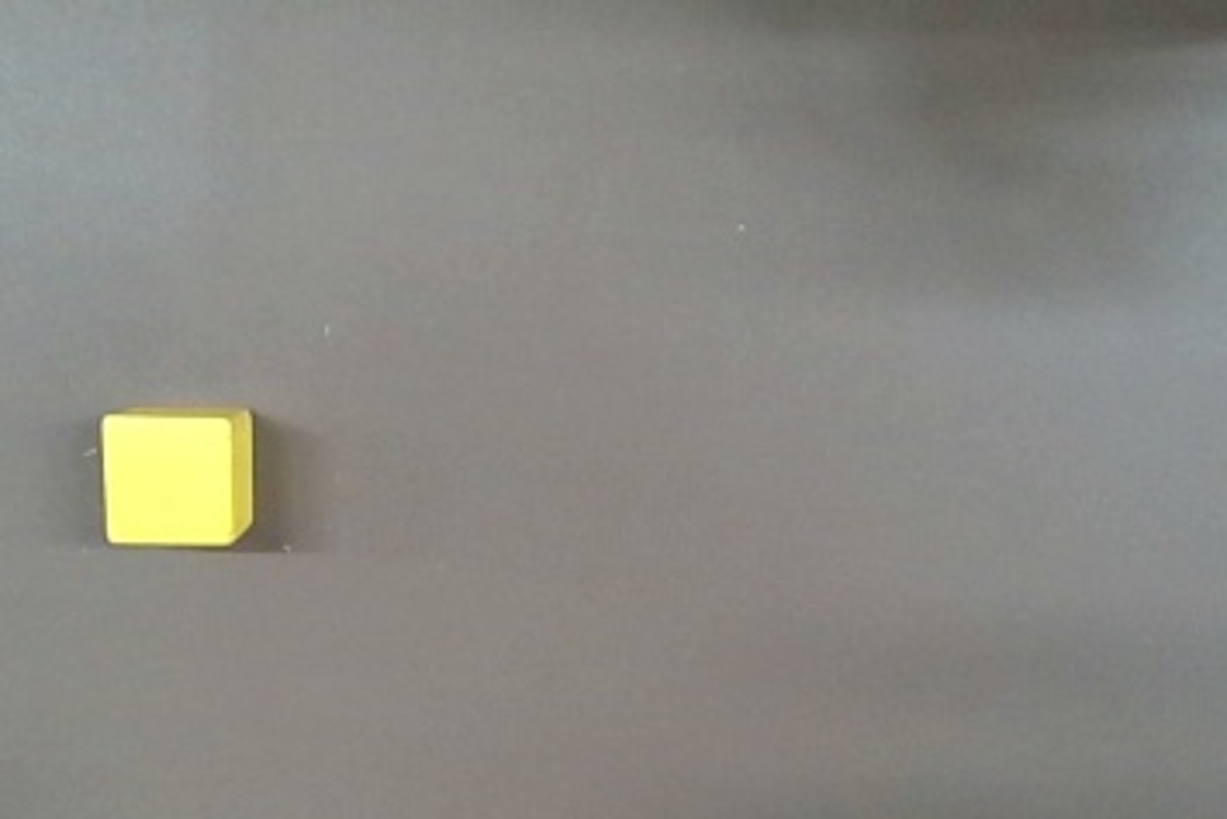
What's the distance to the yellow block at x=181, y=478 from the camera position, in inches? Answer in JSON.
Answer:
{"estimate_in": 19.9}
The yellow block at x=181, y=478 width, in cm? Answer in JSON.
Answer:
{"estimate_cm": 5.9}
